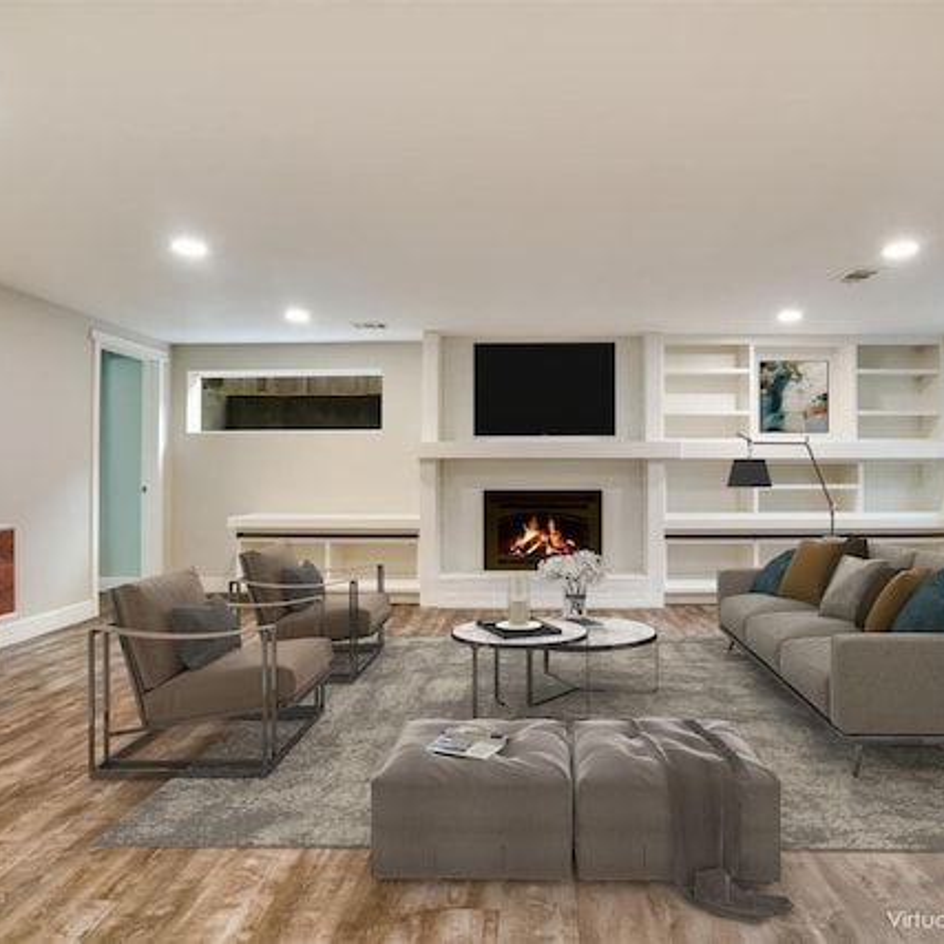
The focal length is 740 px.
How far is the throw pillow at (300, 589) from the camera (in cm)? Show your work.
Opposite edges: (294, 563), (308, 606)
Actual size ~ 29.9 cm
Size in the image = sqrt((308 - 294)**2 + (606 - 563)**2) = 45 px
Distance = focal length * actual size / size in the image = 740 * 29.9 / 45 = 491.7 cm
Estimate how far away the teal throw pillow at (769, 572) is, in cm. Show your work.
Opposite edges: (789, 548), (771, 595)
Actual size ~ 34.2 cm
Size in the image = sqrt((789 - 771)**2 + (595 - 548)**2) = 50 px
Distance = focal length * actual size / size in the image = 740 * 34.2 / 50 = 506.2 cm
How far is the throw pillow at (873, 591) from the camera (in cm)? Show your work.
Opposite edges: (891, 561), (852, 621)
Actual size ~ 38.1 cm
Size in the image = sqrt((891 - 852)**2 + (621 - 561)**2) = 72 px
Distance = focal length * actual size / size in the image = 740 * 38.1 / 72 = 391.6 cm
